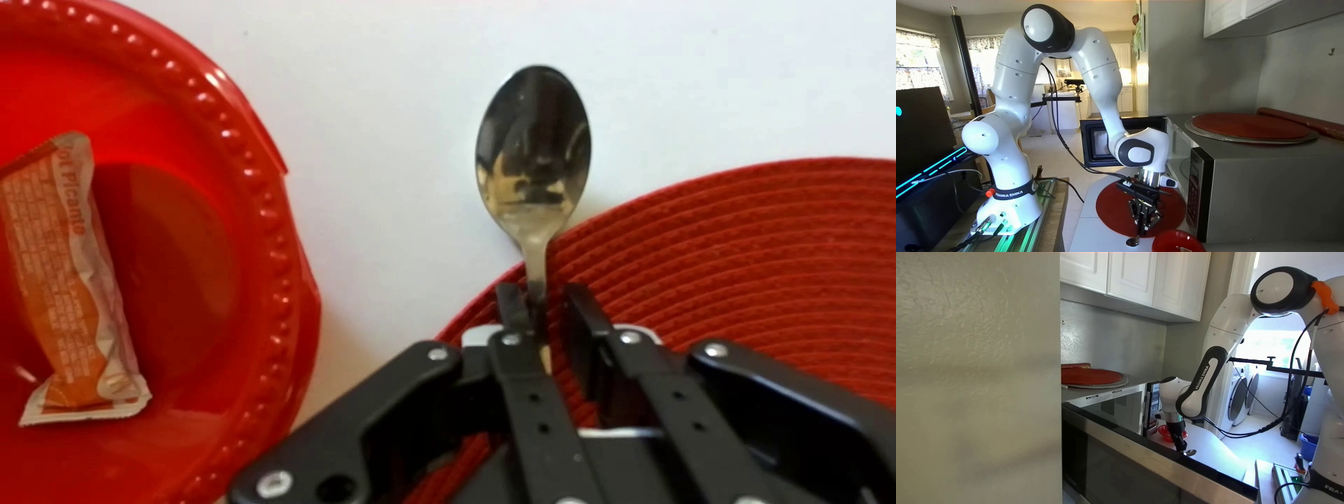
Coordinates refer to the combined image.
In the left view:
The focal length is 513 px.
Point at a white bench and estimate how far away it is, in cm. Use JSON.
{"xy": [392, 140], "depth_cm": 17.2}
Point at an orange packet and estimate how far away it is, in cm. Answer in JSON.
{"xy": [65, 280], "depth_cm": 16.0}
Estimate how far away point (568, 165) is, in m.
0.148
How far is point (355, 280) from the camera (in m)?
0.175
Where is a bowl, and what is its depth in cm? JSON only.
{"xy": [269, 234], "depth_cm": 12.7}
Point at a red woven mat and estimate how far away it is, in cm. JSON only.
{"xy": [755, 266], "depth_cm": 17.3}
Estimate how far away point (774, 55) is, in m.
0.170
